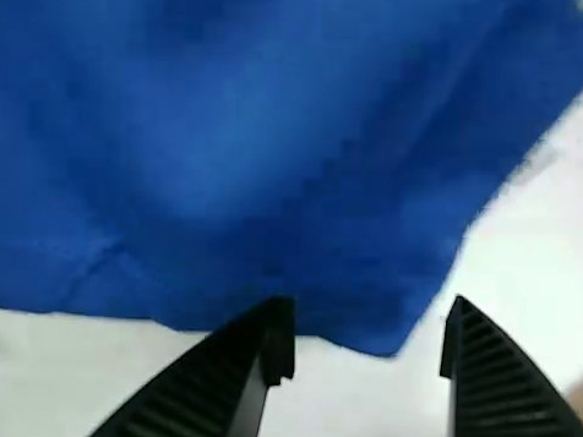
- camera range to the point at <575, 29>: 12.3 cm
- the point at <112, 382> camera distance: 15.6 cm
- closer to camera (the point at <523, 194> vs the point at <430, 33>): The point at <430, 33>
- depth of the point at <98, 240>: 13.8 cm
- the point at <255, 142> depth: 12.8 cm
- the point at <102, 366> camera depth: 15.3 cm
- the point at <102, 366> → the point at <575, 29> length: 14.4 cm
